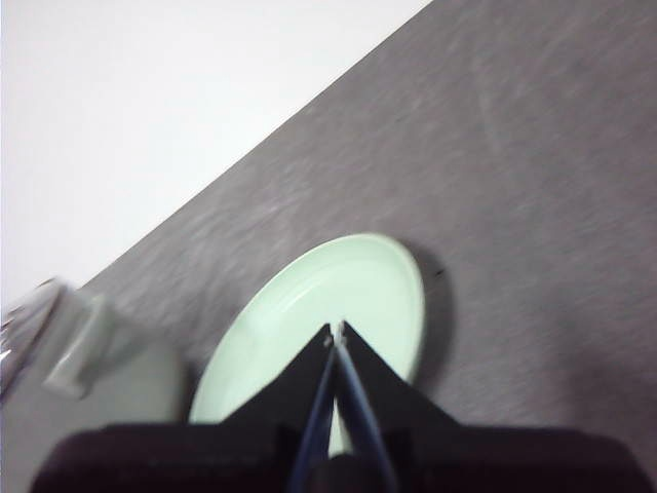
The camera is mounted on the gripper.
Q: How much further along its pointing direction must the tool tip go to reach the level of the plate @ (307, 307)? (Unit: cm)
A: 21.1 centimetres.
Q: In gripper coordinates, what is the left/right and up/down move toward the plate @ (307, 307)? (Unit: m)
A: Left by 0.023 metres and down by 0.108 metres.
